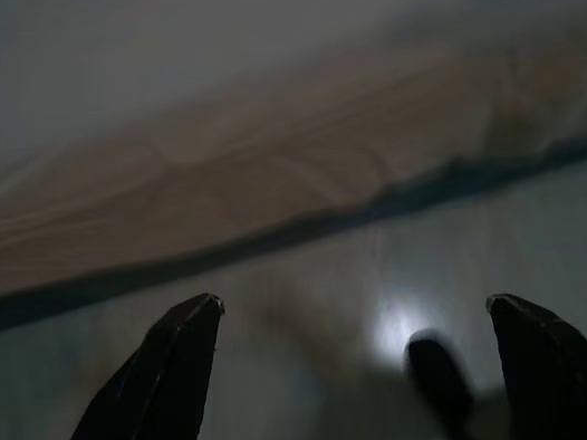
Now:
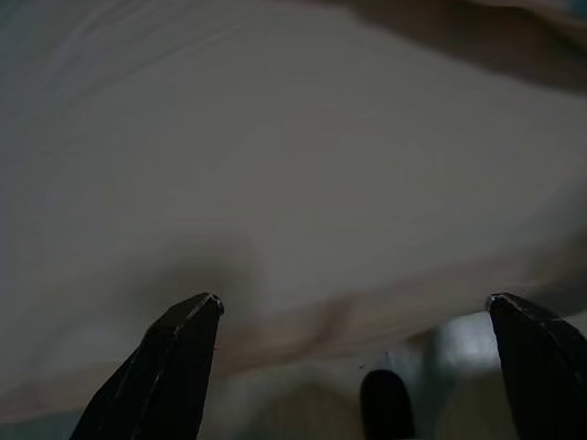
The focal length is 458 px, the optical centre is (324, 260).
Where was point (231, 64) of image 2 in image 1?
out of view
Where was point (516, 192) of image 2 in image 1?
out of view
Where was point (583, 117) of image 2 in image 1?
out of view
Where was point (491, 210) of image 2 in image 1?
out of view
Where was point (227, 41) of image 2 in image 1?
out of view
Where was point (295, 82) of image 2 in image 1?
out of view
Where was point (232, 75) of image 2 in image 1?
out of view
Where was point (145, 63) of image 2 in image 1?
out of view
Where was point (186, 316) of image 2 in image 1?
on the gripper
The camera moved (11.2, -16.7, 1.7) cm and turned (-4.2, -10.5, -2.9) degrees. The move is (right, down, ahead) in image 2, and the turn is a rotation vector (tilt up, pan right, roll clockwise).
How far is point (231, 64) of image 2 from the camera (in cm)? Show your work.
Same point in image 1: out of view, so can't triangulate
Estimated depth: about 27.6 cm
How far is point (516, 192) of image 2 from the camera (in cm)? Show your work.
Same point in image 1: out of view, so can't triangulate
Estimated depth: about 24.2 cm
